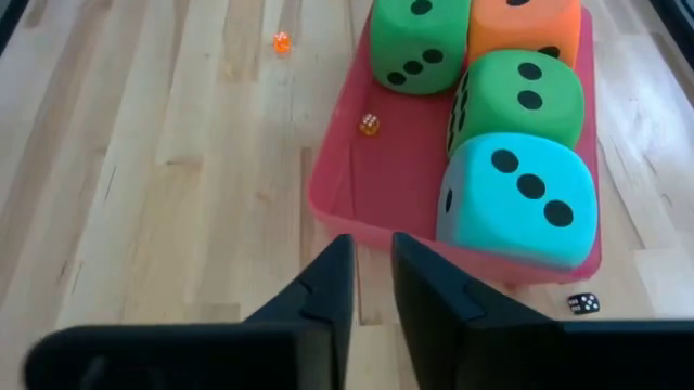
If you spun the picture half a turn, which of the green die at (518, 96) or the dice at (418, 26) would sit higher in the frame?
The green die.
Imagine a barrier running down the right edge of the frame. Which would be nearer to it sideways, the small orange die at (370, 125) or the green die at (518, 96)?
The green die.
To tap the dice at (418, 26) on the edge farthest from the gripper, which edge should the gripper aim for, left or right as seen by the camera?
Right.
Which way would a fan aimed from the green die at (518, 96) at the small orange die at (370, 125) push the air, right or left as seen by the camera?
Left.
